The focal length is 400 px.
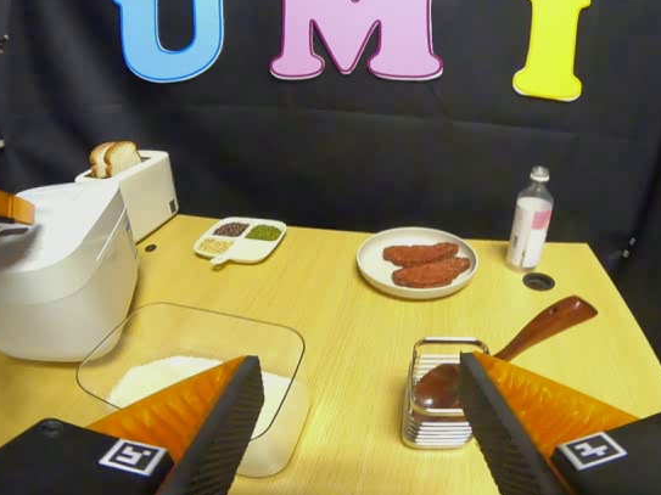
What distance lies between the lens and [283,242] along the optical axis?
0.744 meters

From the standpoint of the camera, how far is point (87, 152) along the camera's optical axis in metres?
0.825

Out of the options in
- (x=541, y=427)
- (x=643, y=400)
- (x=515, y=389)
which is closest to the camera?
(x=541, y=427)

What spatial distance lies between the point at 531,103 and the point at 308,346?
26.43 inches

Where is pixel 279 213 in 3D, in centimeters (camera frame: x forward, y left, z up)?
(89.4, 11.9, 8.7)

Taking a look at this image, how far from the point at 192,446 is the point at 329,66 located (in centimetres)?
76.6

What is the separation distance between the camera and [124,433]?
3.47 inches

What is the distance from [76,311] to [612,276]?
1181mm

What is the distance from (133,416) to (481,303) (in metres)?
0.527

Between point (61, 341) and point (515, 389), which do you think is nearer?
point (515, 389)

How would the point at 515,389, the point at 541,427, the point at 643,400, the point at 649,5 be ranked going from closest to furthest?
the point at 541,427 < the point at 515,389 < the point at 643,400 < the point at 649,5

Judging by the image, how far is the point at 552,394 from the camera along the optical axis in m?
0.103

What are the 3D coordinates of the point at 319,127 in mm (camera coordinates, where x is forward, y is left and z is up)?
(768, 25, 280)

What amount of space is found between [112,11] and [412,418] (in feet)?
3.368

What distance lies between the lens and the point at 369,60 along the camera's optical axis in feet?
2.222

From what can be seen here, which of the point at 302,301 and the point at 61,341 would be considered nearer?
the point at 61,341

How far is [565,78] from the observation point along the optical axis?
62.8cm

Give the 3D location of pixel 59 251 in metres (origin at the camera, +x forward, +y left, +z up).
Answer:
(0.358, 0.303, -0.018)

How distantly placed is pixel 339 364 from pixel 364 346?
1.86 inches

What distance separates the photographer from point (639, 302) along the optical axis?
2.537 ft

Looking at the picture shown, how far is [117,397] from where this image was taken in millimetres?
313

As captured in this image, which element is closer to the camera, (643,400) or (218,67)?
(643,400)

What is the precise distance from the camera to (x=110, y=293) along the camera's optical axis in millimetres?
440
